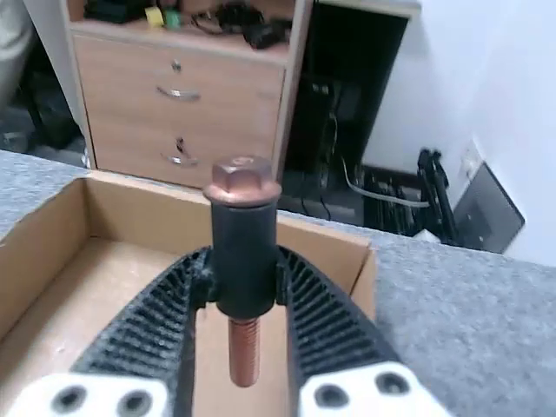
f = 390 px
What's the z-distance of the spot at pixel column 489, row 394 from the camera? Use a full sentence. Answer: The spot at pixel column 489, row 394 has a depth from the camera of 17.2 cm.
Which is closest to the camera between the spot at pixel column 446, row 308 and the spot at pixel column 248, row 389? Use a full sentence. Answer: Between the spot at pixel column 248, row 389 and the spot at pixel column 446, row 308, the nearer to the camera turns out to be the spot at pixel column 248, row 389.
If I'm looking through this camera, how far away is the spot at pixel column 519, row 289? Use a full sentence. Answer: The z-distance from the camera to the spot at pixel column 519, row 289 is 21.7 cm.
i need the depth for the spot at pixel column 538, row 312
Use a full sentence. Answer: The range from the camera to the spot at pixel column 538, row 312 is 20.6 cm.
I'd like the distance from the camera to the spot at pixel column 56, row 264. Use a full sentence. Answer: The distance from the camera to the spot at pixel column 56, row 264 comes out to 20.0 cm.
